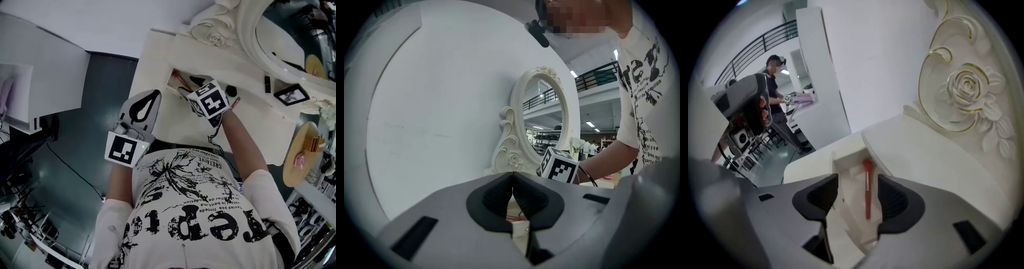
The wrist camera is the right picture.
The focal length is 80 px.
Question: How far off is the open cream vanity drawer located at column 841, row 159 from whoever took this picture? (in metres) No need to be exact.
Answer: Maybe 0.16 m.

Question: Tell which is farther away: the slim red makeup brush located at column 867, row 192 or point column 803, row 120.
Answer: It's point column 803, row 120.

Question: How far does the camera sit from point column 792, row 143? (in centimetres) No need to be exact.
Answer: Approximately 122 cm.

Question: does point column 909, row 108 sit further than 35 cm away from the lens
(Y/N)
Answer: N

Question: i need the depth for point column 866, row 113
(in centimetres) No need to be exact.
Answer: Approximately 53 cm.

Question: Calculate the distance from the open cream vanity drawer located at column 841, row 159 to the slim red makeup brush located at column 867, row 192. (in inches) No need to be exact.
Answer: Straight line: 3 in.

